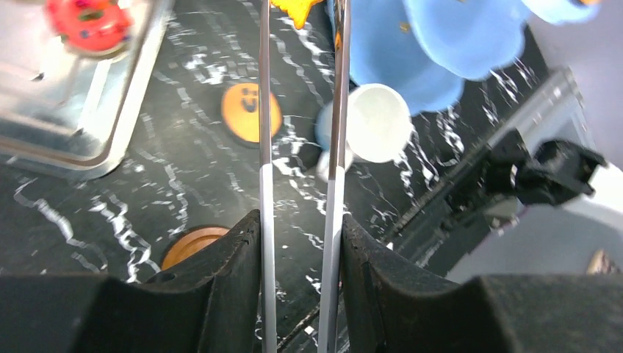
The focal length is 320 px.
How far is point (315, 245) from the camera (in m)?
0.432
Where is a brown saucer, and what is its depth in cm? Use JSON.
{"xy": [204, 235], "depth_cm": 36.6}
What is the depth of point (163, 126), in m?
0.356
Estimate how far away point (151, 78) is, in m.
0.350
